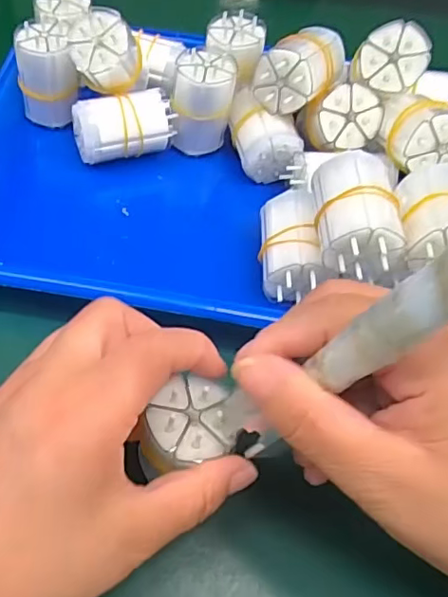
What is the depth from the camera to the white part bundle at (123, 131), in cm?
35.8
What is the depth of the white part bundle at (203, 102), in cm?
36.5
